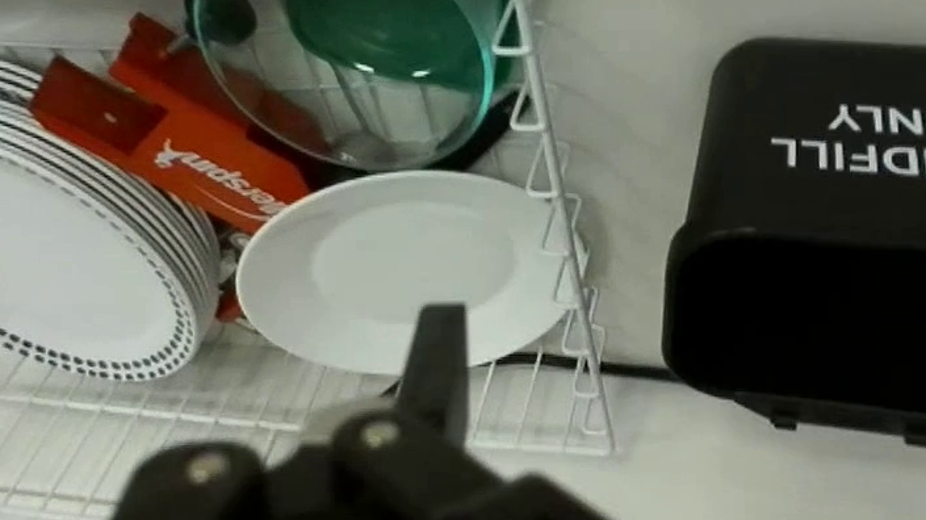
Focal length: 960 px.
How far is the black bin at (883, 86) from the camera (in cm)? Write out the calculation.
Real size ≈ 19.8 cm
Edges: (895, 433), (917, 47)
Apparent size = √((917 - 895)² + (433 - 47)²) = 387 px
Distance from the camera = focal length × real size / apparent size = 960 × 19.8 / 387 = 49.1 cm
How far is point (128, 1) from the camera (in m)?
0.551
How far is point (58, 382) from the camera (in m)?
0.809
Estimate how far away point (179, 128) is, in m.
0.548
